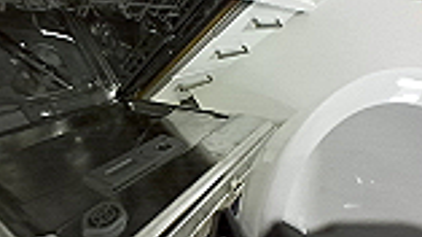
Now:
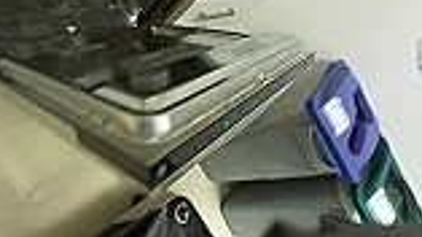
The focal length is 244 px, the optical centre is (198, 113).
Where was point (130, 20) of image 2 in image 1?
[109, 95]
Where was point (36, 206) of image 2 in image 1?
out of view
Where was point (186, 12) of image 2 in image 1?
[164, 87]
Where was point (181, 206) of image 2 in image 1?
out of view
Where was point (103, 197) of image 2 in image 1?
out of view
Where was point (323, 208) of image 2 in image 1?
out of view
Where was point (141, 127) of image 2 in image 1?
out of view
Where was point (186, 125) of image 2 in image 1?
out of view
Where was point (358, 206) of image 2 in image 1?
out of view
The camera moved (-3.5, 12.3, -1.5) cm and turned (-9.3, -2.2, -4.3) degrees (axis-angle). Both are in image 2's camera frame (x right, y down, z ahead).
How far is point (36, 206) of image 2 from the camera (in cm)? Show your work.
Same point in image 1: out of view, so can't triangulate
Depth by eye: about 78.0 cm
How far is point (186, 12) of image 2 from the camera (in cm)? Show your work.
Same point in image 1: (164, 87)
Lens distortion: small
Without the rotation = (164, 87) rotated by (9.3, 2.2, 4.3) degrees = (176, 44)
Disparity in y = 44 - 12 = 32 px
Pixels from centre = 44 - 113 = -69 px
Depth = (focal length * move down - pixels from centre * move ahead) / disparity = (244 * 12.3 - (-69) * (-1.5)) / 32 = (3001.2 - 103.5) / 32 = 2897.7 / 32 = 90.6 cm
